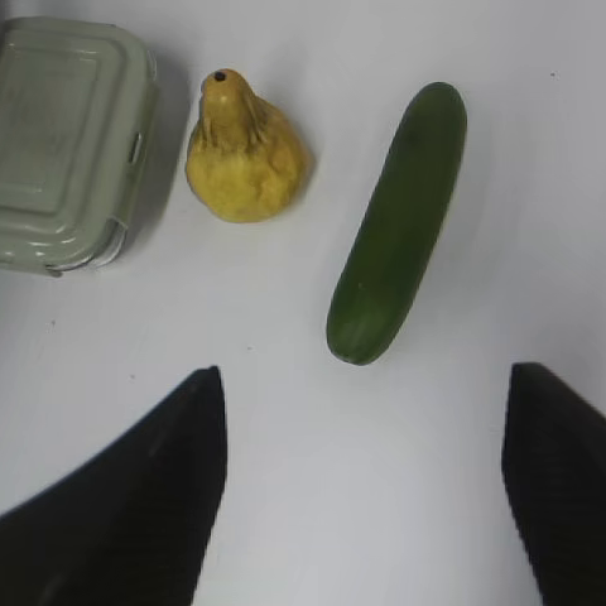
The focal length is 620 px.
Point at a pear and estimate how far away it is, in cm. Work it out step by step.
Position in the image: (243, 152)
Edge pixels: (198, 119), (292, 201)
Size in the image = sqrt((292 - 198)^2 + (201 - 119)^2) = 125 px
Real size: about 6.6 cm
Depth = focal length * real size / size in the image = 620 * 6.6 / 125 = 32.7 cm
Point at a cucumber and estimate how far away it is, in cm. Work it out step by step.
Position in the image: (399, 217)
Edge pixels: (348, 362), (454, 88)
Size in the image = sqrt((454 - 348)^2 + (362 - 88)^2) = 294 px
Real size: about 17.5 cm
Depth = focal length * real size / size in the image = 620 * 17.5 / 294 = 36.9 cm
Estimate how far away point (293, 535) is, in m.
0.34
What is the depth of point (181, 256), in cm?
38.3
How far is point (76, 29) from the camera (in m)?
0.35
